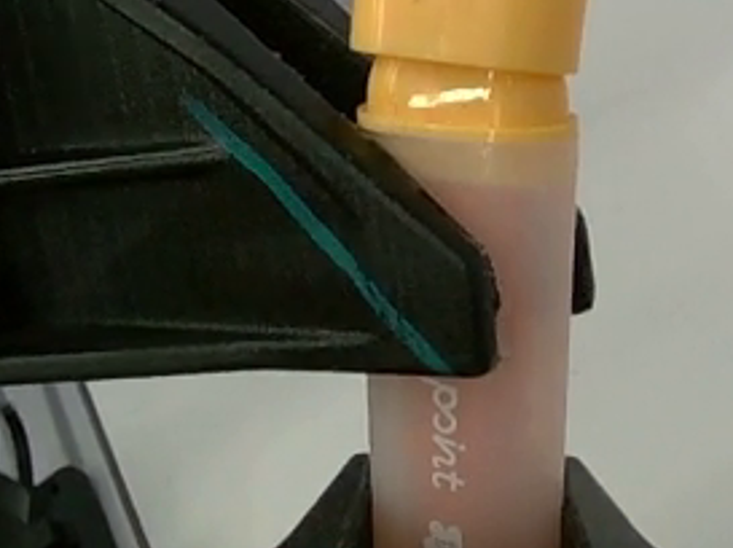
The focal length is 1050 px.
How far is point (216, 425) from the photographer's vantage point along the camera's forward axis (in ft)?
1.733

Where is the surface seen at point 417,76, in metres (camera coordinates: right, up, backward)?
(0.005, 0.019, -0.104)

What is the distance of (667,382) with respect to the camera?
17.09 inches

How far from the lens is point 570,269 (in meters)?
0.112

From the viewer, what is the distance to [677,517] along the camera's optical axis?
1.314 ft

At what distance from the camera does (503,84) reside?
10.2cm

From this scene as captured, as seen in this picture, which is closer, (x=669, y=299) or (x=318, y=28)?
(x=318, y=28)

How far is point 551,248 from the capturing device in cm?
10.7

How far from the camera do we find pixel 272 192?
11.1 cm

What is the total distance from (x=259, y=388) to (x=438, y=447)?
0.420m

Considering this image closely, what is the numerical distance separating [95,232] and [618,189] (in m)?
0.407

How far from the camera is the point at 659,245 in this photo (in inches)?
18.66

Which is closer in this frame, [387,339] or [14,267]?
[387,339]

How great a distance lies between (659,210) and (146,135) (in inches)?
15.76

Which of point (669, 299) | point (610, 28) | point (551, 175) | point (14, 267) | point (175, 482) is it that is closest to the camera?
point (551, 175)

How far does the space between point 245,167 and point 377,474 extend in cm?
3.9

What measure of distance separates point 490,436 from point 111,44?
5.9cm

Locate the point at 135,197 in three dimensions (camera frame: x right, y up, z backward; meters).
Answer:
(-0.025, 0.008, -0.121)

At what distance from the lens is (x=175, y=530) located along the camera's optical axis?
50.3 centimetres

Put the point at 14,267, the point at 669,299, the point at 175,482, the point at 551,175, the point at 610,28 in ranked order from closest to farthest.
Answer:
the point at 551,175
the point at 14,267
the point at 669,299
the point at 175,482
the point at 610,28

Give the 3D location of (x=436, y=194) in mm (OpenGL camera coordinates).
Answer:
(7, 8, -105)
